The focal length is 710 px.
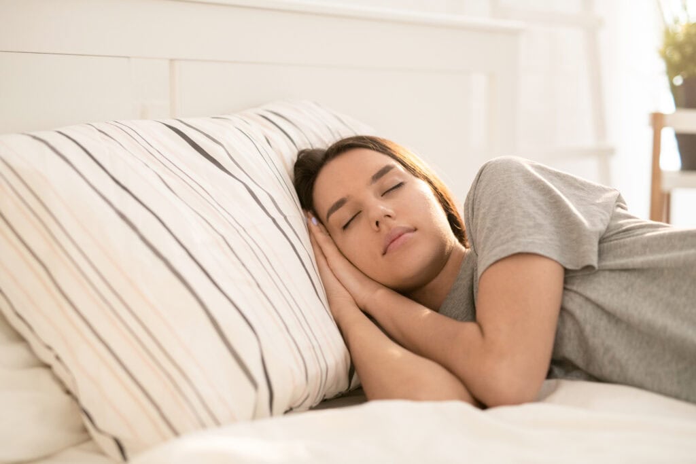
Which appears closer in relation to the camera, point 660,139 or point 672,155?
point 660,139

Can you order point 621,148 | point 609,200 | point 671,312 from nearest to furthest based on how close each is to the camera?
point 671,312 < point 609,200 < point 621,148

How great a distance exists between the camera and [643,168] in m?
3.48

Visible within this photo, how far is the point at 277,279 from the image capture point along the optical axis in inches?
41.3

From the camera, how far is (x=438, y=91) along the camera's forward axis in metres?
1.94

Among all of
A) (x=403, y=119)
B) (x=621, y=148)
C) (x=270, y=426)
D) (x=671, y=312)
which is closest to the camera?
(x=270, y=426)

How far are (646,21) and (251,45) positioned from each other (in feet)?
8.46

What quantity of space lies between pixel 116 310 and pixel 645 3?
332 centimetres

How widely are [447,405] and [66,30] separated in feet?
3.11

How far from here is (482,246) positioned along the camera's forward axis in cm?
108

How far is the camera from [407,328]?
3.80 ft

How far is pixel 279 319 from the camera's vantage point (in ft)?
3.25

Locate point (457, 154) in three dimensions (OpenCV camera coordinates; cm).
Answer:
(30, -22, 199)

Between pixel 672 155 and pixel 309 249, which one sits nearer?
pixel 309 249

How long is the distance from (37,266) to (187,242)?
186 millimetres

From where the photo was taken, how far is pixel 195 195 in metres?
1.03

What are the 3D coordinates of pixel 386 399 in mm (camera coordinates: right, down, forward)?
(55, 238, 1015)

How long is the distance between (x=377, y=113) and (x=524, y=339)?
0.96m

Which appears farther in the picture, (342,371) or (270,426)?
(342,371)

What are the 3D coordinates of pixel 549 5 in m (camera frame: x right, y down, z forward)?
(0.80, -0.90, 2.85)

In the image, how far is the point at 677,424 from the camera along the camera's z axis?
0.85 metres

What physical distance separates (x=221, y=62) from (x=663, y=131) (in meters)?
2.96

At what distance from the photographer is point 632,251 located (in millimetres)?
1081
